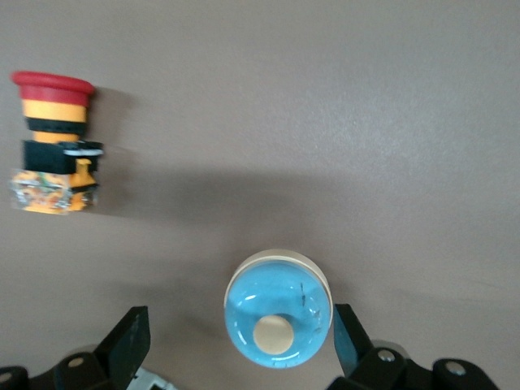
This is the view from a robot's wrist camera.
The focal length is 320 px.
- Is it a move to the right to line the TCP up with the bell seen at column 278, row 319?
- yes
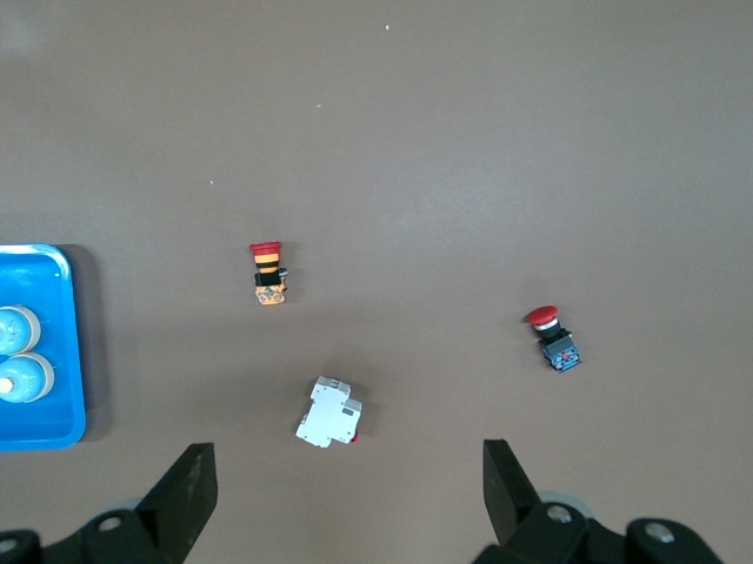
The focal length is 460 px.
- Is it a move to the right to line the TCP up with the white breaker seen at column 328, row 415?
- no
